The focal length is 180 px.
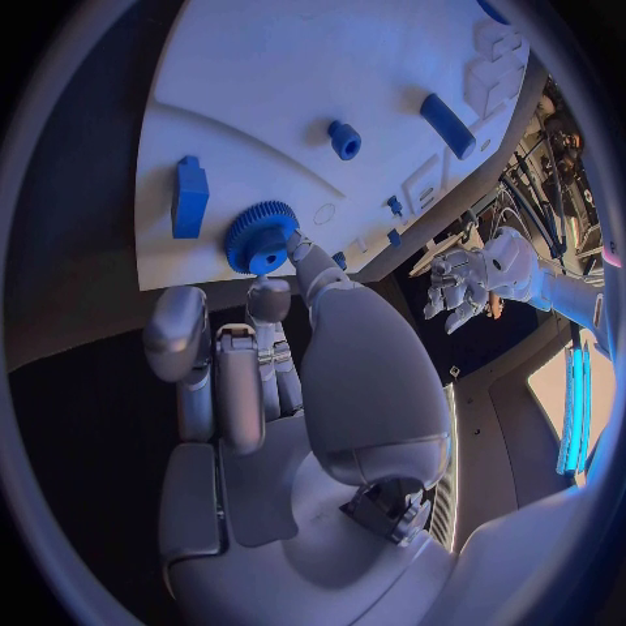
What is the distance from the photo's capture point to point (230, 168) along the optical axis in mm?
74

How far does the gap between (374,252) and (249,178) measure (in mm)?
297

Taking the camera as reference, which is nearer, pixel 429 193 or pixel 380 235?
pixel 429 193

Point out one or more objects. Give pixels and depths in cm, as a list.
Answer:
- blue block (191, 197): 5.1 cm

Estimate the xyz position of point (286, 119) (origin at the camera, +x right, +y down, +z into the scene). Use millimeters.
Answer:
(-9, -65, 56)

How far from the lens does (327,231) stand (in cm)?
17.9

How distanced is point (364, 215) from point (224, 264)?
0.155 meters

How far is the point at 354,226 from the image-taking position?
0.197 metres

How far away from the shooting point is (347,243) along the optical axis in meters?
0.229

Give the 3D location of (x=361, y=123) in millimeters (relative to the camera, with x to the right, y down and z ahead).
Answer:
(29, -82, 71)

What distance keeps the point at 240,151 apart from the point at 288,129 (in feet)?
0.086

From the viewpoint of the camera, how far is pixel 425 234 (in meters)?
0.436

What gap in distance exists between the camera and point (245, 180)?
8.5cm

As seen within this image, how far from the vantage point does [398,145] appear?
97mm

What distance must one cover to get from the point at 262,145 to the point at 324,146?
3.2cm

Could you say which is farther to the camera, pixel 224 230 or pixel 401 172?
pixel 401 172

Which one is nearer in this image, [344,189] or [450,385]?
[344,189]

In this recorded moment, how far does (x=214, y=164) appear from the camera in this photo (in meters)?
0.067
